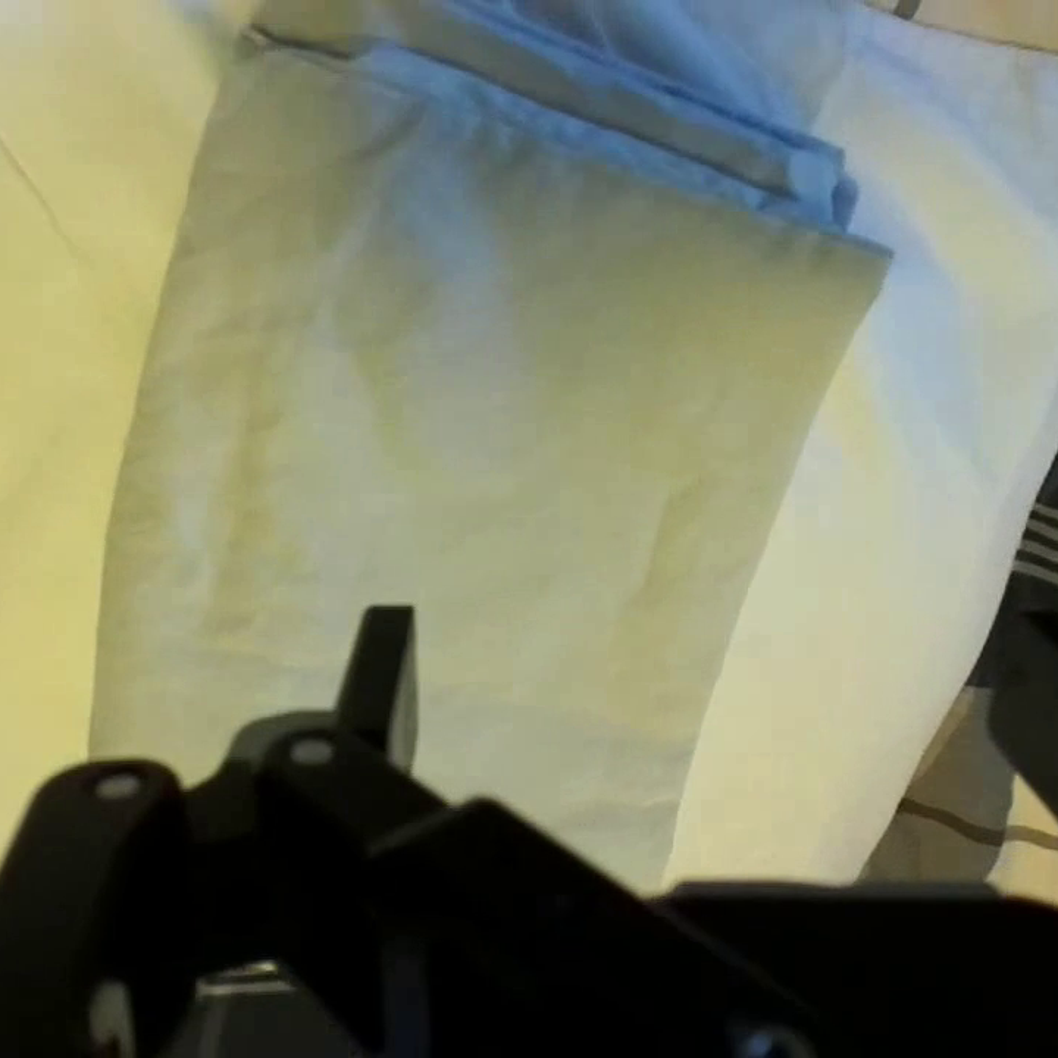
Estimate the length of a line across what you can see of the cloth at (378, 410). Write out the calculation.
Physical size ≈ 20.2 cm
Edge pixels: (150, 350), (772, 514)
Apparent size = sqrt((772 - 150)^2 + (514 - 350)^2) = 643 px
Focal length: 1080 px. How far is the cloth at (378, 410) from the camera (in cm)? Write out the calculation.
Depth = focal length * physical size / apparent size = 1080 * 20.2 / 643 = 33.9 cm
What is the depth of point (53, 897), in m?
0.092
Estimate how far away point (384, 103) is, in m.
0.286
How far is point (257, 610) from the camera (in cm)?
33.6
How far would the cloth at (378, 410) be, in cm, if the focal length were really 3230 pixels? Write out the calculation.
Depth = focal length * physical size / apparent size = 3230 * 20.2 / 643 = 101.5 cm
